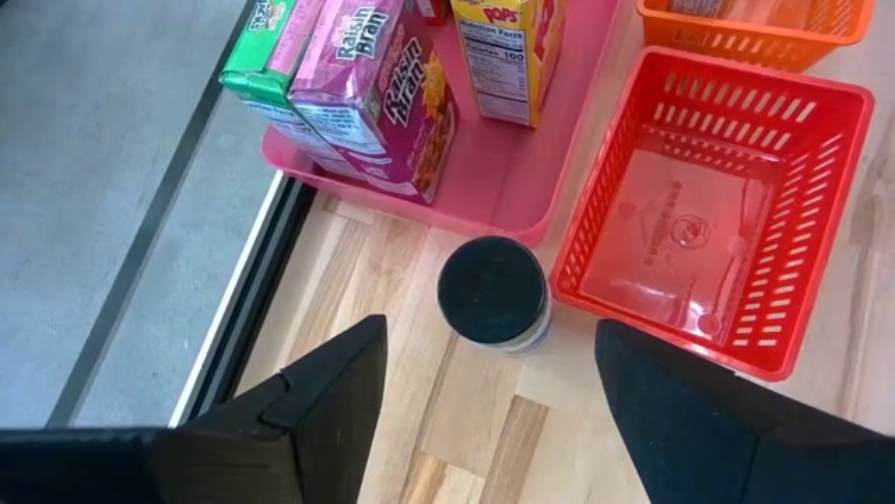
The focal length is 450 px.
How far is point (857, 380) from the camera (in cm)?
23.9
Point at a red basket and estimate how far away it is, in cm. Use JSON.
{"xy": [727, 210], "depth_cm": 27.3}
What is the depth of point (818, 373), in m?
0.244
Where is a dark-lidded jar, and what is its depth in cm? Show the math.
Pixel: (492, 296)
Endpoints: (438, 295), (550, 295)
Apparent span = 550 − 438 = 112 px
Actual span ≈ 4.6 cm
Depth = focal length × actual span / apparent span = 450 × 4.6 / 112 = 18.5 cm
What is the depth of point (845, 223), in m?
0.259
